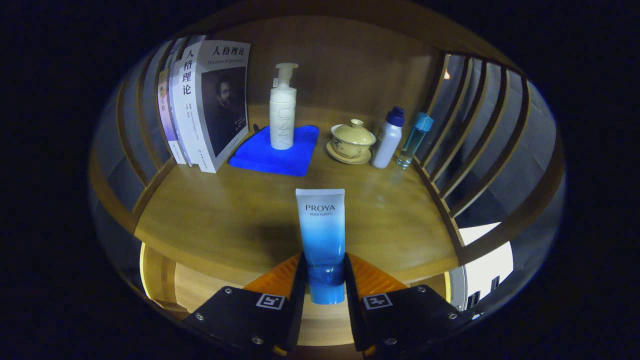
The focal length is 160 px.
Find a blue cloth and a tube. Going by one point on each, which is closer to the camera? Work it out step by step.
Blue cloth: at (293, 155), depth ≈ 26.5 cm
Tube: at (322, 235), depth ≈ 11.8 cm
Comparison: 11.8 < 26.5
Closer to the camera: tube
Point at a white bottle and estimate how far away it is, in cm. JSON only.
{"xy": [387, 140], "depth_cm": 25.3}
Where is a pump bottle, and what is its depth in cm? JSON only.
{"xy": [282, 112], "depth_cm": 22.2}
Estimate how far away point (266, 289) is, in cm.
7.4
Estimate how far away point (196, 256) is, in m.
0.133
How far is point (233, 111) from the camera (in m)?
0.239
